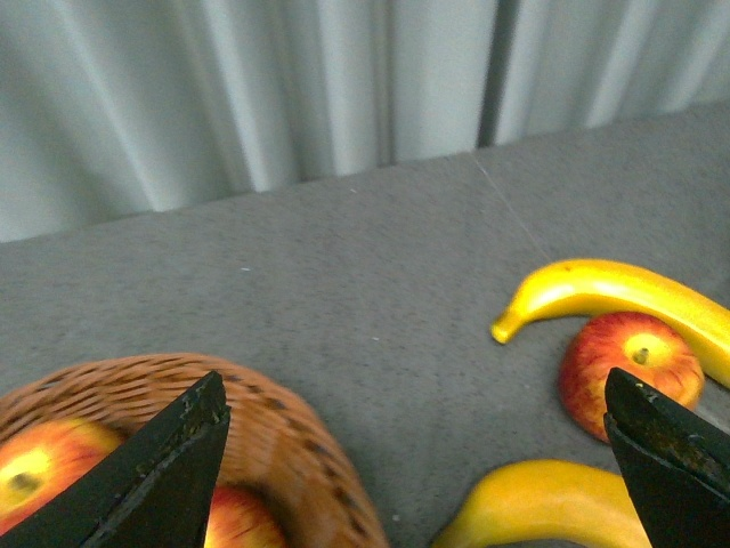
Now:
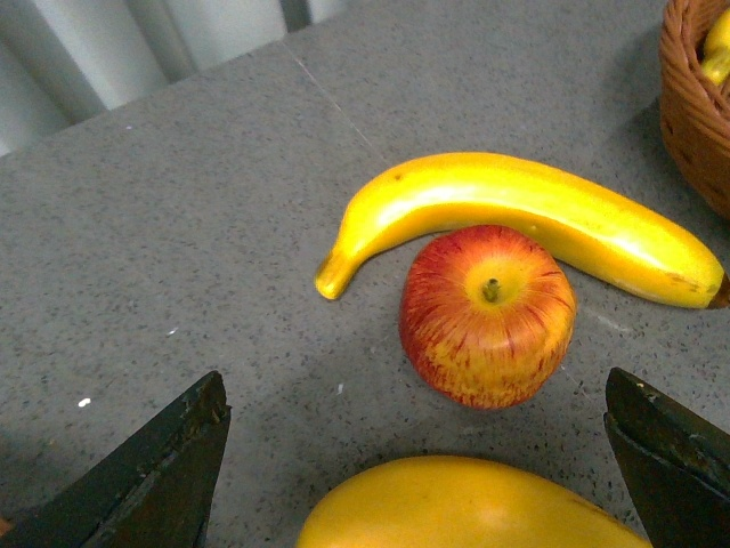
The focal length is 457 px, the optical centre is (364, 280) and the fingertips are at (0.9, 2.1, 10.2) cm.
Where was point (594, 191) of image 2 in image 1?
[718, 309]
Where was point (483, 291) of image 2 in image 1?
[636, 355]
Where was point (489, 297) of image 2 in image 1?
[640, 360]
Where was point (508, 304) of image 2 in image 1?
[655, 366]
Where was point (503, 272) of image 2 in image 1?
[653, 345]
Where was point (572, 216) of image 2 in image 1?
[700, 324]
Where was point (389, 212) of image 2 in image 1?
[557, 291]
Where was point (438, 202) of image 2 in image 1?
[595, 292]
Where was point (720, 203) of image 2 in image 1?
out of view
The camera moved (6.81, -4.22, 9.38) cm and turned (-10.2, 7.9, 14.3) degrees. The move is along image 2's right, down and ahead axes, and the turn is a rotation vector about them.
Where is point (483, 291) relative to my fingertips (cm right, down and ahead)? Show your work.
In image 1: (636, 355)
Lens distortion: small
Corrected for the turn = (636, 355) rotated by (10.2, -7.9, -14.3) degrees = (556, 214)
Parallax in y = 214 - 291 = -77 px
Pixels from centre = 214 - 280 = -66 px
Depth = (focal length * move down - pixels from centre * move ahead) / parallax = (457 * (-4.22) - (-66) * 9.38) / (-77) = (-1928.54 - (-619.08)) / (-77) = -1309.46 / (-77) = 17.0 cm
Right of the camera = (x - centre x) * depth / focal length = (483 - 364) * 17.0 / 457 = 4.4 cm
Down from the camera = (y - centre y) * depth / focal length = (291 - 280) * 17.0 / 457 = 0.4 cm
From the fingertips = (right, down, depth) - fingertips = (4.4, 0.4, 17.0) - (0.9, 2.1, 10.2) = (3.5, -1.7, 6.8) cm
Between the fingers? no
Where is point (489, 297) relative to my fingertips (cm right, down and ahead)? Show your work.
In image 1: (640, 360)
Lens distortion: small
Corrected for the turn = (640, 360) rotated by (10.2, -7.9, -14.3) degrees = (561, 218)
Parallax in y = 218 - 297 = -79 px
Pixels from centre = 218 - 280 = -62 px
Depth = (focal length * move down - pixels from centre * move ahead) / parallax = (457 * (-4.22) - (-62) * 9.38) / (-79) = (-1928.54 - (-581.56)) / (-79) = -1346.98 / (-79) = 17.1 cm
Right of the camera = (x - centre x) * depth / focal length = (489 - 364) * 17.1 / 457 = 4.7 cm
Down from the camera = (y - centre y) * depth / focal length = (297 - 280) * 17.1 / 457 = 0.6 cm
From the fingertips = (right, down, depth) - fingertips = (4.7, 0.6, 17.1) - (0.9, 2.1, 10.2) = (3.8, -1.5, 6.9) cm
Between the fingers? no
